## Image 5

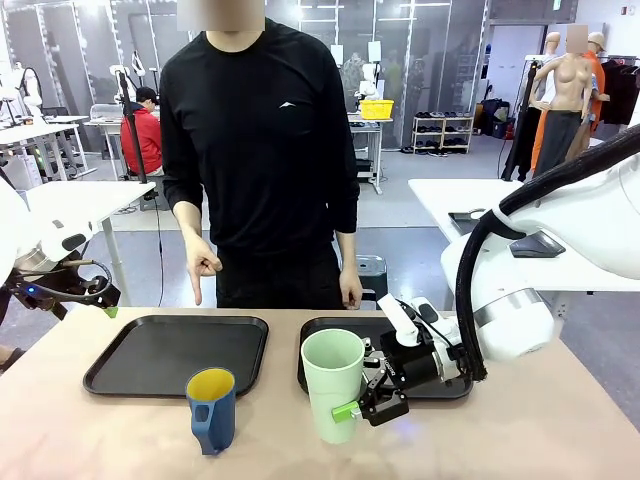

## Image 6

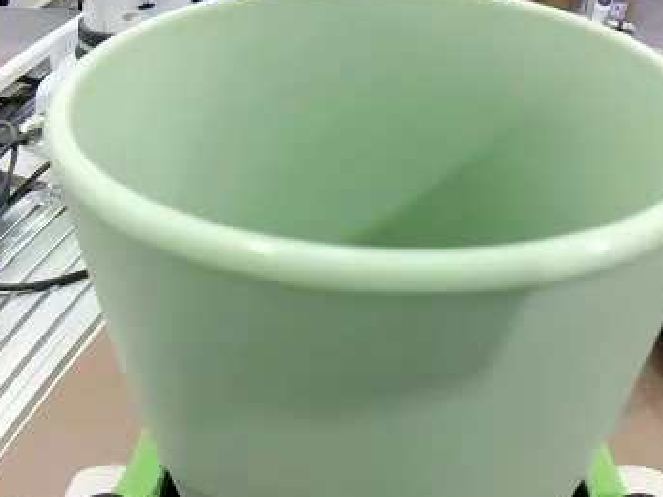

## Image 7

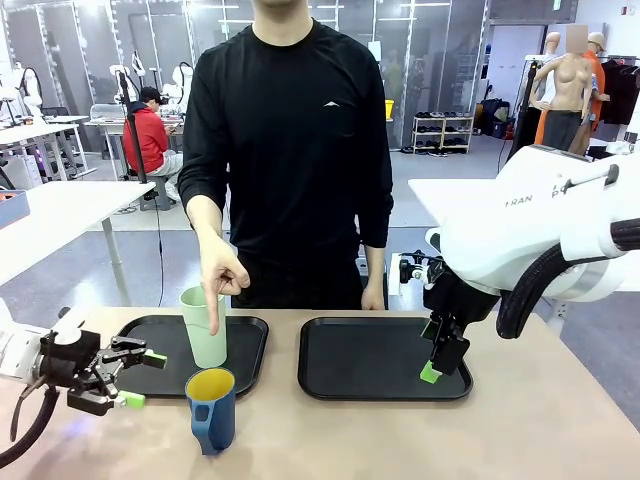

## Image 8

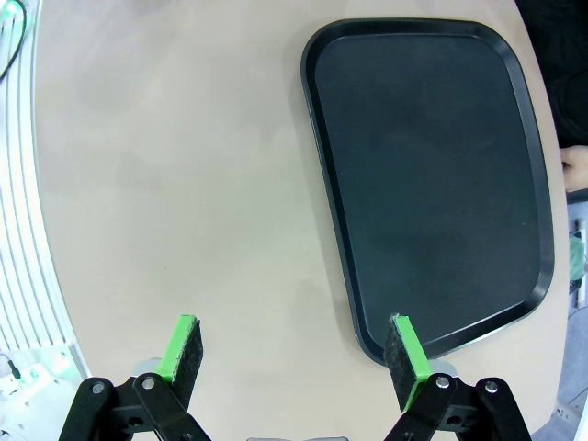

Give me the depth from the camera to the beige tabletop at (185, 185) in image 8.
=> 28.1 cm
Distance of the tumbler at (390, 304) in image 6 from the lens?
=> 5.3 cm
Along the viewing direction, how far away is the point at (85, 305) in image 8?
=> 27.8 cm
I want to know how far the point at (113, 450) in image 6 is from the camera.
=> 28.5 cm
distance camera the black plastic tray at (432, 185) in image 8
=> 30.1 cm
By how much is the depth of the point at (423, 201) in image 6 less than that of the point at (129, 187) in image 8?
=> 14.8 cm
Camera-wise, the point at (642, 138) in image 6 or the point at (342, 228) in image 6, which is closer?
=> the point at (642, 138) in image 6
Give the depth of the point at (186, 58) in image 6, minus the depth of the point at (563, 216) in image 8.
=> -23.1 cm
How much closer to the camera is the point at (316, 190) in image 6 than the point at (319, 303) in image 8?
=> 17.7 cm
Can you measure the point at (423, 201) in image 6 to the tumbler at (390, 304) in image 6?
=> 7.6 cm
